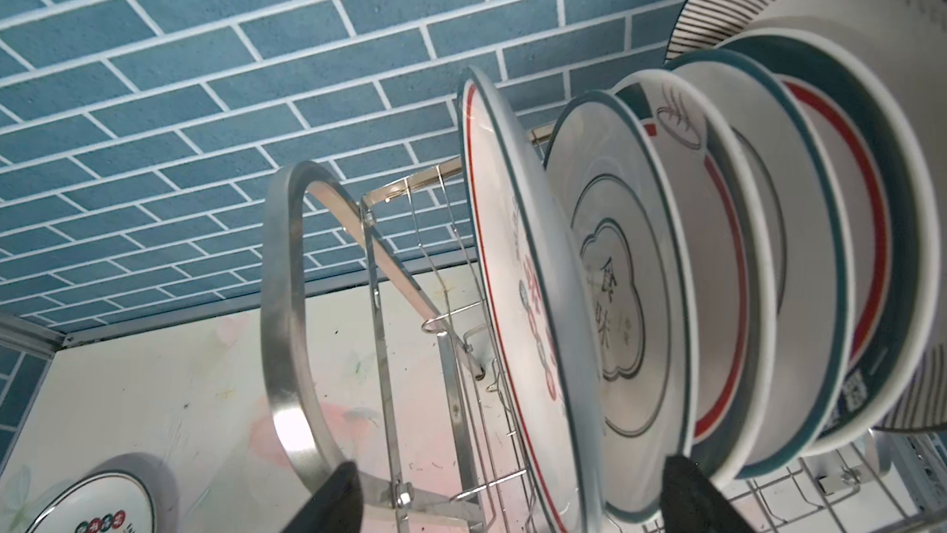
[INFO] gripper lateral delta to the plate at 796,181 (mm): right 98
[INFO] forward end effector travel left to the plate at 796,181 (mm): 76
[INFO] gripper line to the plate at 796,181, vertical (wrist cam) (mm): up 35
